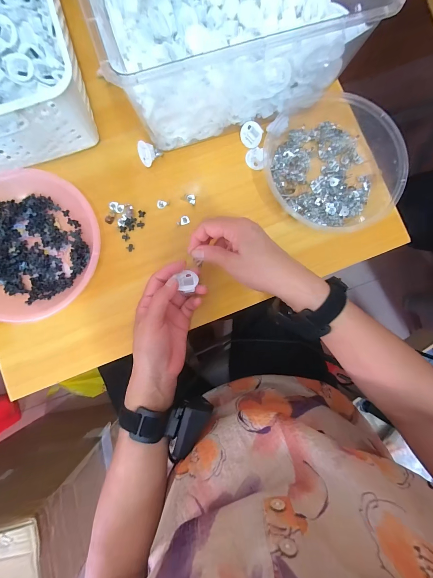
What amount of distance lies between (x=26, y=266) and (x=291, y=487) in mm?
405

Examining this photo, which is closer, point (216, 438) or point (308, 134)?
point (216, 438)

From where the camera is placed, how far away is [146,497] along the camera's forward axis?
282mm

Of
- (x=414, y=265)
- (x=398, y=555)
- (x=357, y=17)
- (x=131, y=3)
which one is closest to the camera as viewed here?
(x=398, y=555)

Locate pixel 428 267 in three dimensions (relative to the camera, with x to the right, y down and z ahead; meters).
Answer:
(0.609, -0.061, 0.753)

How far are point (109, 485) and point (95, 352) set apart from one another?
0.155 meters

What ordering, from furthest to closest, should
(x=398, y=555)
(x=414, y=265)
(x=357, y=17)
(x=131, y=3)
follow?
1. (x=414, y=265)
2. (x=131, y=3)
3. (x=357, y=17)
4. (x=398, y=555)

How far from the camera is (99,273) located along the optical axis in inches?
14.33

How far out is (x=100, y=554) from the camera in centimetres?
26.4

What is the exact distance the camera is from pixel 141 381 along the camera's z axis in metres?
0.292

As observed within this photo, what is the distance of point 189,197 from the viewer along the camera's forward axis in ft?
1.231

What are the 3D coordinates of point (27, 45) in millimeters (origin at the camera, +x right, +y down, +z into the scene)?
(-260, -336, 362)

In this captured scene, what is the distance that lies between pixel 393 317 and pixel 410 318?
0.172ft

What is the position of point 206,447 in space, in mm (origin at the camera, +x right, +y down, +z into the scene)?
(-12, 181, 301)

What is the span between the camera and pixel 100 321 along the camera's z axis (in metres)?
0.358

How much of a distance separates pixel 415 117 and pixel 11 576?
47.94 inches

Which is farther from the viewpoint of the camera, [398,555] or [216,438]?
[216,438]

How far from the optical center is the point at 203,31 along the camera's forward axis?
0.351 metres

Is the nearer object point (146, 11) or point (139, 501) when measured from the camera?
point (139, 501)

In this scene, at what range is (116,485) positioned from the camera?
11.03 inches

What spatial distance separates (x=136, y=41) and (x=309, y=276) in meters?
0.350

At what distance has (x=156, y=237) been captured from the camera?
372mm

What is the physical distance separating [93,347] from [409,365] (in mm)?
369
